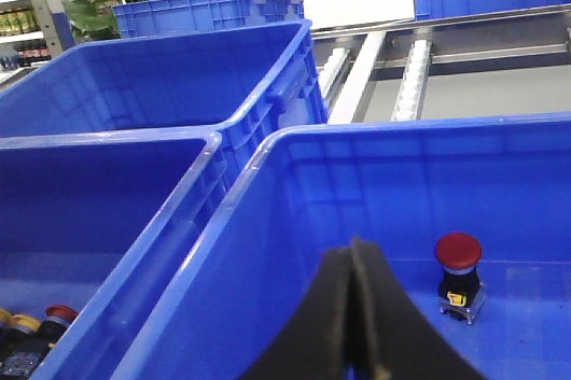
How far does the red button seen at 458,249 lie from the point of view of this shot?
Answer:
43.8 centimeters.
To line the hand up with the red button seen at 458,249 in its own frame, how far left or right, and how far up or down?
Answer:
Move 9.4 centimeters right and 16.7 centimeters down.
